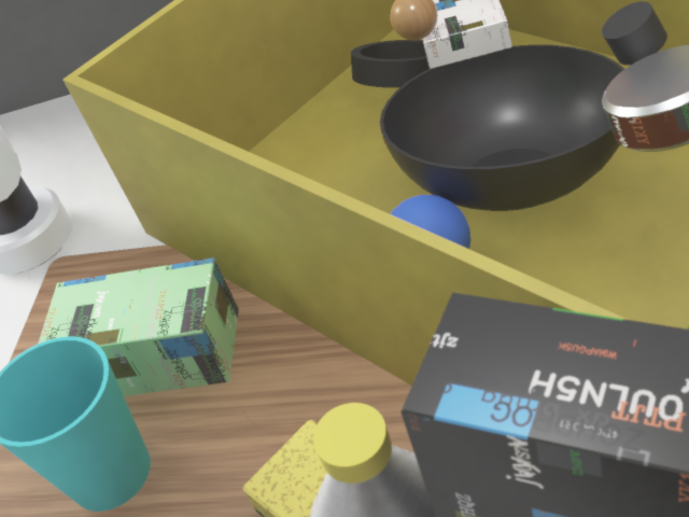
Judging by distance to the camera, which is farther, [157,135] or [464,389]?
[157,135]

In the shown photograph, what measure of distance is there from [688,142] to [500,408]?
1.179 ft

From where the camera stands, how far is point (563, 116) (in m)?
0.787

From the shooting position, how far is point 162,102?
0.794m

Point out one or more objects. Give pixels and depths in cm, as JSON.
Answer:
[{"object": "box", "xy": [466, 26], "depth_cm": 78.1}, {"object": "can", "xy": [672, 98], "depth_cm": 58.8}, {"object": "cap", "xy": [634, 32], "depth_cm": 64.5}, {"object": "ball", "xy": [413, 15], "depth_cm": 75.9}]

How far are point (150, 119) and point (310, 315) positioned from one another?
0.604 ft

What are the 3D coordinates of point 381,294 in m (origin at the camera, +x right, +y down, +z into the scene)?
(0.024, 0.023, 0.590)

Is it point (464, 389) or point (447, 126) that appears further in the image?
point (447, 126)

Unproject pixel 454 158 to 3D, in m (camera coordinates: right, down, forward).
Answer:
(0.094, -0.085, 0.794)

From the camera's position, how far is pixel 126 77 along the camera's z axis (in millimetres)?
759

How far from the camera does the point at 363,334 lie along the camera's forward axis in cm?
65.4

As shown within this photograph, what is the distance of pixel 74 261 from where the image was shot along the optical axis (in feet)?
2.755

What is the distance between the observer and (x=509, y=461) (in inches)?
12.39

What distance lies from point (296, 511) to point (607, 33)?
1.292ft

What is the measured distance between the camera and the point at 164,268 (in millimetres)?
710

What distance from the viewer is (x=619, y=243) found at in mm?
699

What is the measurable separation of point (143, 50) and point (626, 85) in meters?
0.382
